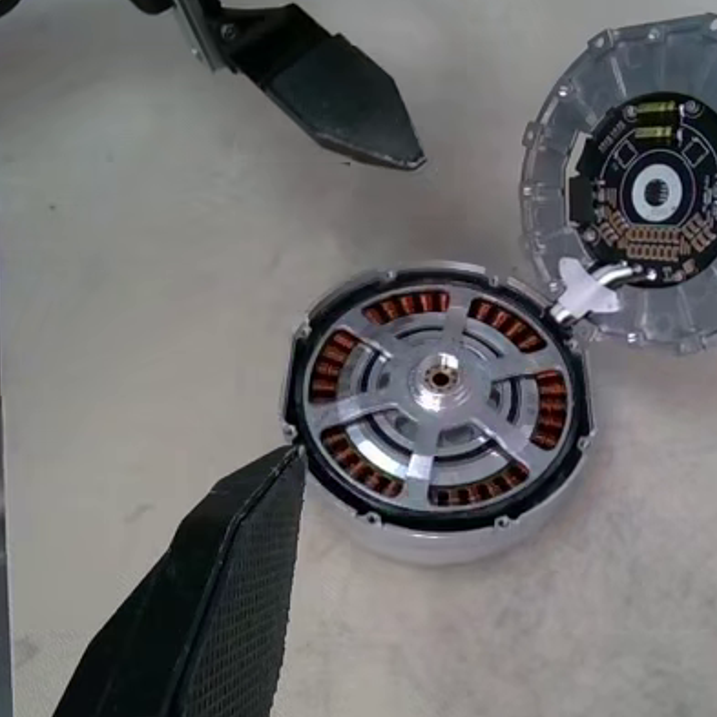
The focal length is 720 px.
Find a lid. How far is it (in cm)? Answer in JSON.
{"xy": [675, 146], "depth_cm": 19.0}
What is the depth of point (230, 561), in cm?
7.5
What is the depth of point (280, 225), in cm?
28.0
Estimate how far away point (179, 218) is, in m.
0.278
